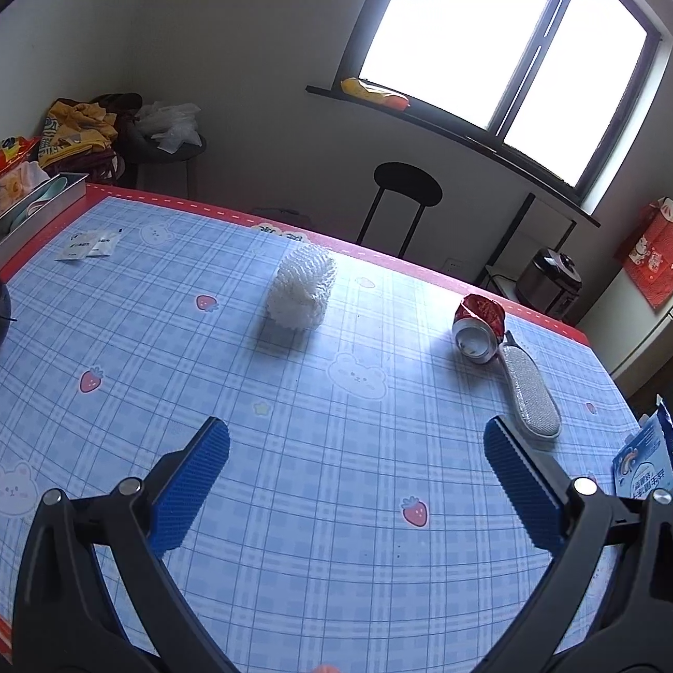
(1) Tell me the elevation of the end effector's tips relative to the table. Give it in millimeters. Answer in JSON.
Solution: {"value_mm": 141}
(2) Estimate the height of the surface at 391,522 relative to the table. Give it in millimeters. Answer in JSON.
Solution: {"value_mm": 0}
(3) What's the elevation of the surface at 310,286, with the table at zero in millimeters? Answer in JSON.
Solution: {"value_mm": 53}
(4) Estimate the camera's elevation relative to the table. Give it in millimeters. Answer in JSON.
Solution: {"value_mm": 252}
